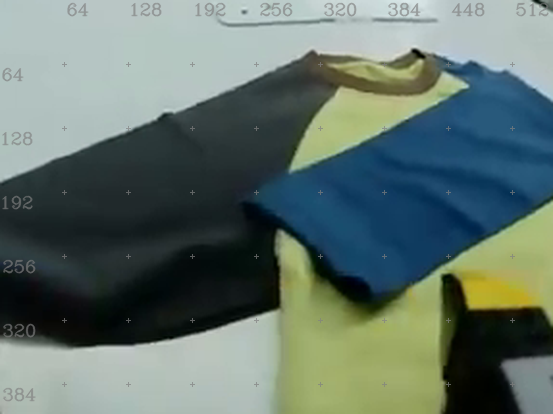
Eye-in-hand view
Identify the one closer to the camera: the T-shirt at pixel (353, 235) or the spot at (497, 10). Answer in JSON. {"result": "T-shirt at pixel (353, 235)"}
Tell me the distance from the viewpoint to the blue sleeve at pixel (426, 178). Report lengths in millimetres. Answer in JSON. {"result_mm": 238}
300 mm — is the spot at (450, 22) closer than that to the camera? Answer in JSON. {"result": false}
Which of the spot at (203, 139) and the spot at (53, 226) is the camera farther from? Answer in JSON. {"result": "spot at (203, 139)"}
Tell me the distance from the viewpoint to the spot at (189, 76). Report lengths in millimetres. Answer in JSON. {"result_mm": 298}
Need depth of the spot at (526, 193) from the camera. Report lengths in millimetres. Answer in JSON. {"result_mm": 237}
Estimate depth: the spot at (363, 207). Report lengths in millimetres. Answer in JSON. {"result_mm": 214}
